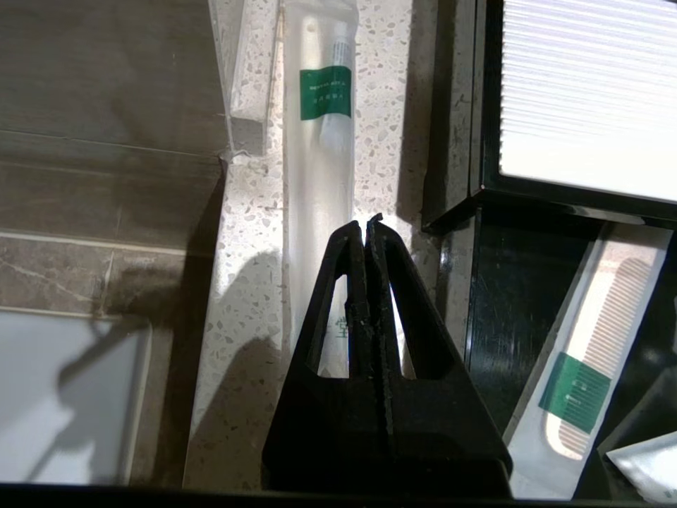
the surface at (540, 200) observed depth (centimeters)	18.6
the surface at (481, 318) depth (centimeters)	22.2
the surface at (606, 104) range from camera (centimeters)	19.7
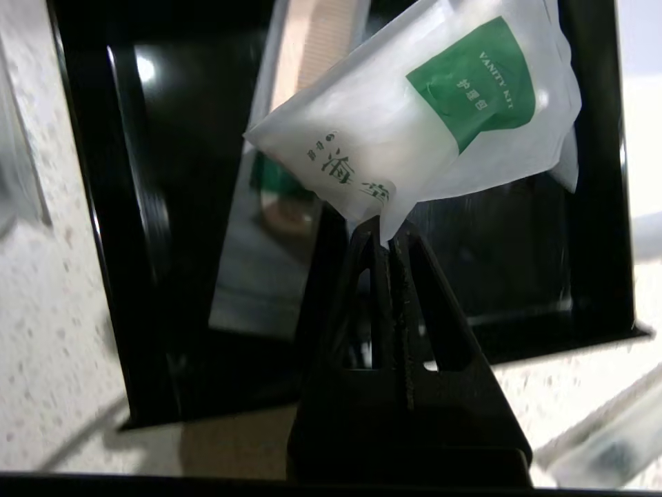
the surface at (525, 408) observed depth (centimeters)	22.0
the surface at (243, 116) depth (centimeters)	20.0
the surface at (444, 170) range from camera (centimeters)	11.2
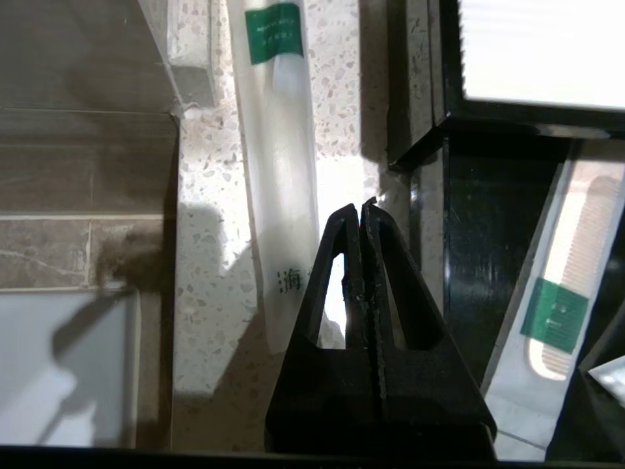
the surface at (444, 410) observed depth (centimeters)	6.8
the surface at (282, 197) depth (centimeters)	19.6
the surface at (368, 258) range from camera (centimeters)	11.0
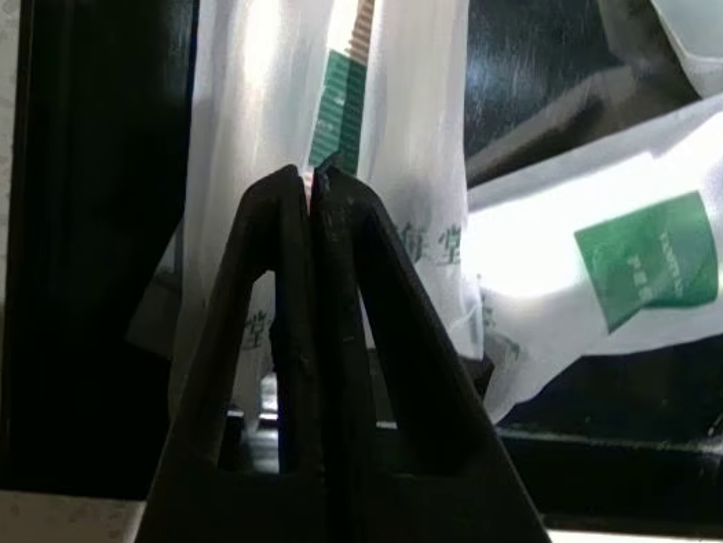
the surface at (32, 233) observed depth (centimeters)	20.6
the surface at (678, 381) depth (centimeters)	26.6
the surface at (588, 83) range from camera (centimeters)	23.9
